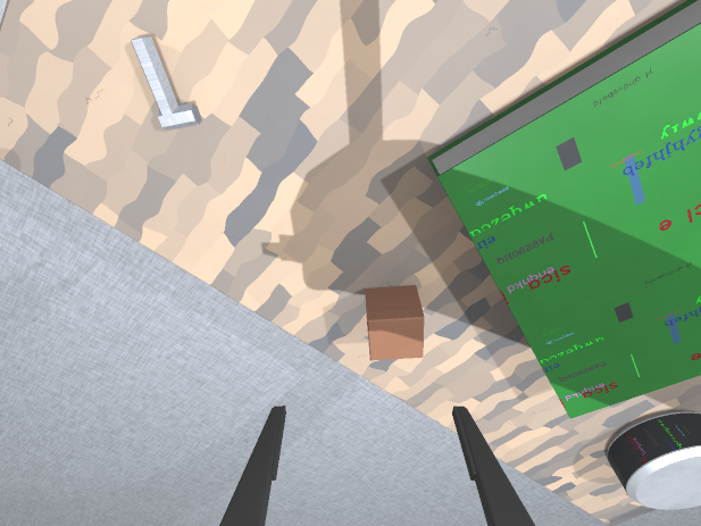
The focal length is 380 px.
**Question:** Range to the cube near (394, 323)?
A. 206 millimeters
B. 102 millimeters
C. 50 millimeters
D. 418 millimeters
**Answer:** A.

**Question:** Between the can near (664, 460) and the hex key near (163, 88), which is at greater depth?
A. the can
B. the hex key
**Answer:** A.

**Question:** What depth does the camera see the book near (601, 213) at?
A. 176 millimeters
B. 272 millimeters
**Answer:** A.

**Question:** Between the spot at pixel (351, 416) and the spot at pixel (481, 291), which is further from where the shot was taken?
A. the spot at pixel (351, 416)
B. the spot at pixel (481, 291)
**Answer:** A.

